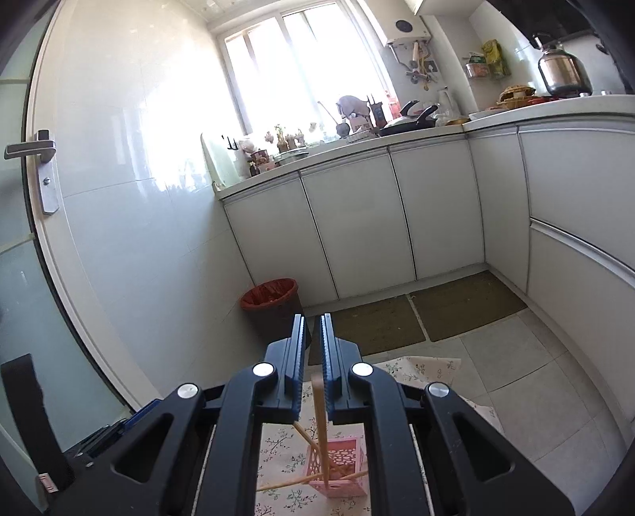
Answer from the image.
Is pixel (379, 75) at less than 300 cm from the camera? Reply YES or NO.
YES
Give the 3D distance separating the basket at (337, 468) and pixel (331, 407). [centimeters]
32.5 cm
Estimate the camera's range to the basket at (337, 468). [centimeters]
26.2 cm
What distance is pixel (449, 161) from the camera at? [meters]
0.908 m
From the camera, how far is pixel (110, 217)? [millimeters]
477 mm
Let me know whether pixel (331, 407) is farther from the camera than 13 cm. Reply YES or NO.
NO
